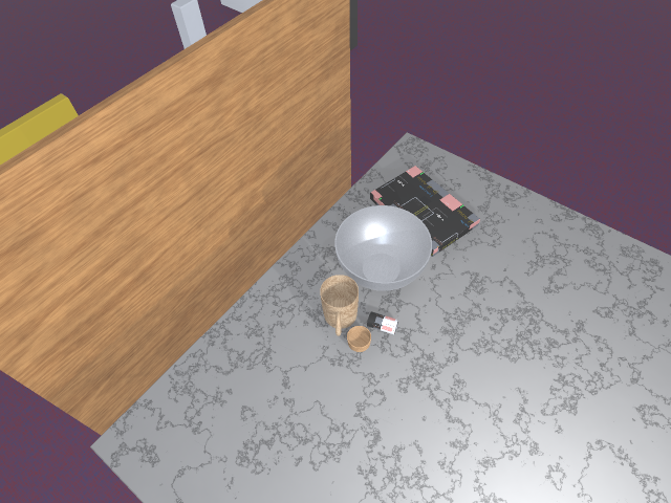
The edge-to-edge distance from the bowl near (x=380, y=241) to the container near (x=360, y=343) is 0.08 metres.
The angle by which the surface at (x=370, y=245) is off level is 44°.
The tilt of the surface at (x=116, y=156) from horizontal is 90°.
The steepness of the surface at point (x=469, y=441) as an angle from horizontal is 0°.
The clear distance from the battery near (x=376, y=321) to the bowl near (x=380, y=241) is 0.05 metres.
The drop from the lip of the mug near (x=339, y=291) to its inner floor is 0.09 metres.
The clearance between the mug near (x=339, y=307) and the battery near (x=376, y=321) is 0.03 metres.
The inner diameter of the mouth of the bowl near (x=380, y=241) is 0.20 metres.
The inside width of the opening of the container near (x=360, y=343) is 0.05 metres.
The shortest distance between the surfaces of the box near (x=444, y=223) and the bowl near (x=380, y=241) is 0.04 metres.
